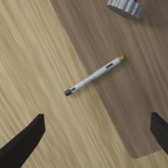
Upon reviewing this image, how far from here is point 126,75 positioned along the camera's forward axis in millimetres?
258

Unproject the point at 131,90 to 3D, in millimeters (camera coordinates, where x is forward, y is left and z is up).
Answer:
(264, -77, -10)

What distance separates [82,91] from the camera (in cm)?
27.3

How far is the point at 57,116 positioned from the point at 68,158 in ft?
0.303

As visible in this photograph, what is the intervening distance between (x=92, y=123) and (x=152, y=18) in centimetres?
19.2

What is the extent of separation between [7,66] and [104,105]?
6.73 inches

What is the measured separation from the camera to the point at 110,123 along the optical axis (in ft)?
0.936

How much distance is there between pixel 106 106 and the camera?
0.907 ft

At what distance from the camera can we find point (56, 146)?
0.309 metres

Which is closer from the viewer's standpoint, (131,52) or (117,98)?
(131,52)

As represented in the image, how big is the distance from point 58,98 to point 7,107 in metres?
0.093

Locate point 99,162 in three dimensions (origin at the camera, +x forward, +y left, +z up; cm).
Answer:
(31.2, -2.9, -15.1)

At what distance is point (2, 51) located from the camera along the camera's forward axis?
0.266m

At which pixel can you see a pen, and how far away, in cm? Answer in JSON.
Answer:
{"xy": [94, 75], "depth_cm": 25.4}

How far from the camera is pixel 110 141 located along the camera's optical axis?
0.971 feet

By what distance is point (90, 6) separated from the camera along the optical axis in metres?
0.234

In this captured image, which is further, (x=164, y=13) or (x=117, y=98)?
(x=117, y=98)
